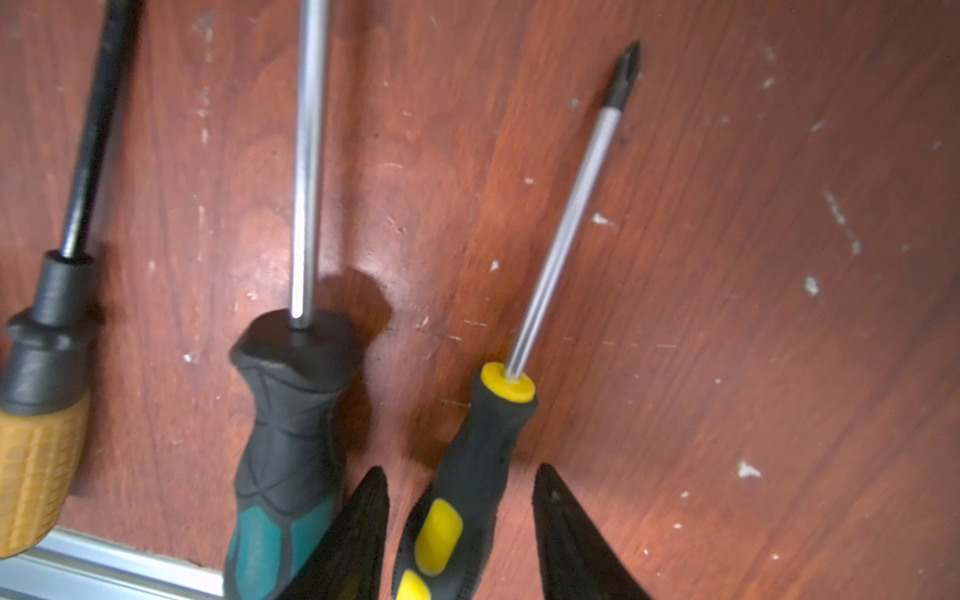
wrist-cam vertical offset from the gripper axis to the teal-and-black screwdriver at column 290, row 415:
up 3.2 centimetres
fingertips to the black-and-yellow handle at column 499, row 415:
2.6 centimetres
the teal-and-black screwdriver at column 290, row 415 L/R of the fingertips:
left
the teal-and-black screwdriver at column 290, row 415 distance from lens:
7.5 centimetres
